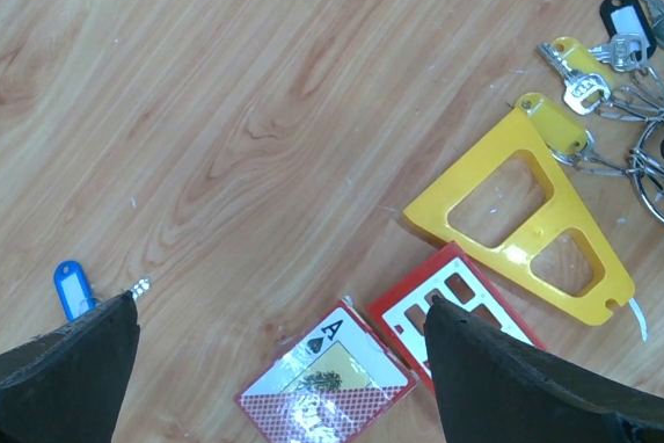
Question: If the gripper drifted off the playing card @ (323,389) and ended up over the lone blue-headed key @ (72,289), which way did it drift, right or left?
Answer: left

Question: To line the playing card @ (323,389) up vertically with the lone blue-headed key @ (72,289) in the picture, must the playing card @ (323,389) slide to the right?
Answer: no

